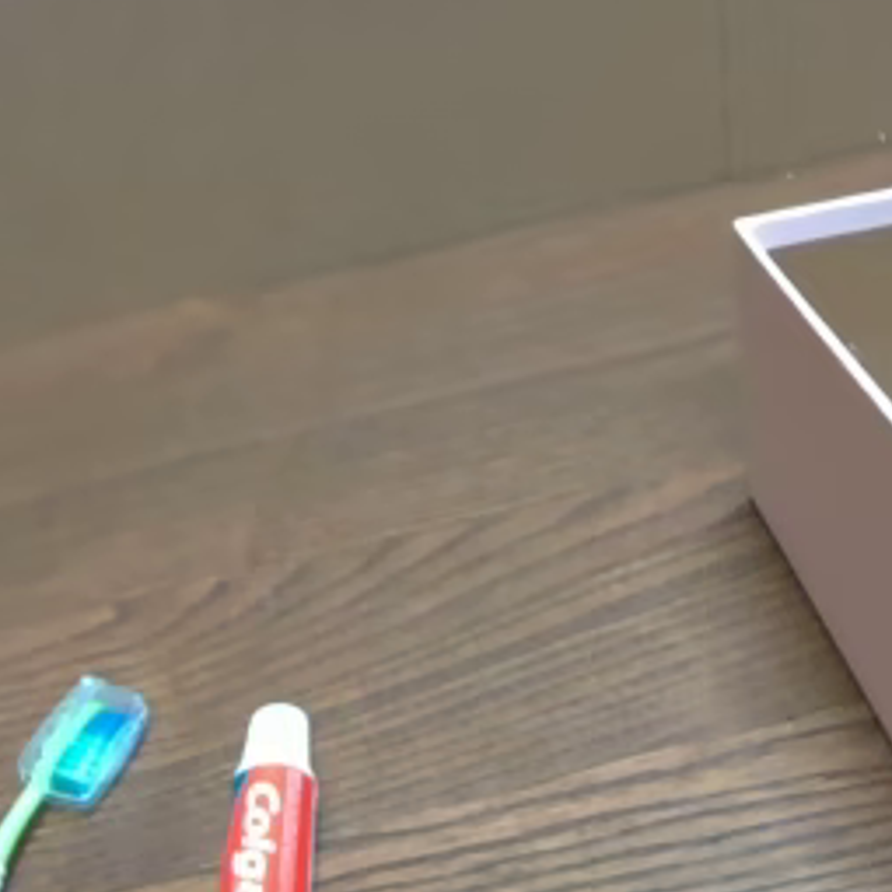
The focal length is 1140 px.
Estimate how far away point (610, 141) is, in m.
0.61
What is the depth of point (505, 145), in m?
0.60
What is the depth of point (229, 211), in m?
0.59
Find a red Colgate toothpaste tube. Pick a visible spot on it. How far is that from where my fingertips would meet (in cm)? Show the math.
Where the fingertips would meet: pixel (477, 770), depth ≈ 9.5 cm
Red Colgate toothpaste tube: pixel (264, 841), depth ≈ 27.6 cm
Forward = object depth − fingertip depth = 27.6 − 9.5 = 18.1 cm
Right of the fingertips ≈ -5.4 cm
Down from the fingertips ≈ 8.1 cm
Total distance = √(forward² + right² + down²) = √(18.1² + (-5.4)² + 8.1²) = 20.6 cm
